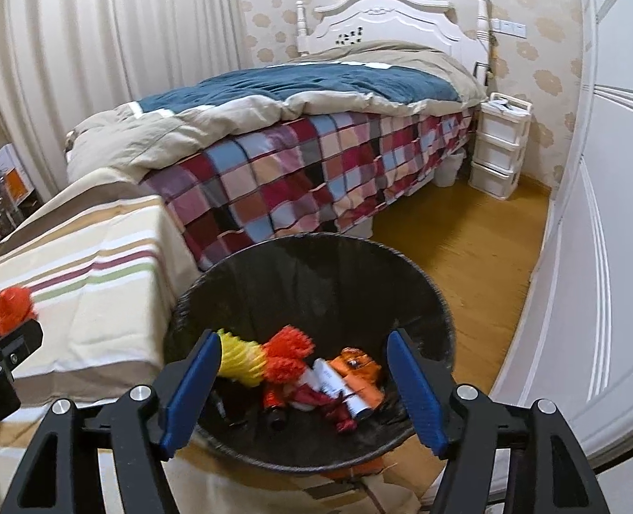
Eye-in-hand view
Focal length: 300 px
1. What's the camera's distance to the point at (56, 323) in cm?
The point at (56, 323) sits about 17.3 cm away.
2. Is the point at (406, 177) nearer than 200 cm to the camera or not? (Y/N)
Y
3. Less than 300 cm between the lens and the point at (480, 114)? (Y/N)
Y
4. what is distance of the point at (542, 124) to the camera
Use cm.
I'd say 127.2 cm.
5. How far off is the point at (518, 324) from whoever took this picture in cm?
It's roughly 80.4 cm from the lens.
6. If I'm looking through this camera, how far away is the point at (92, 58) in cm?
Depth: 112.5 cm.
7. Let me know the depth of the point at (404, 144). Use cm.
94.2 cm from the camera.
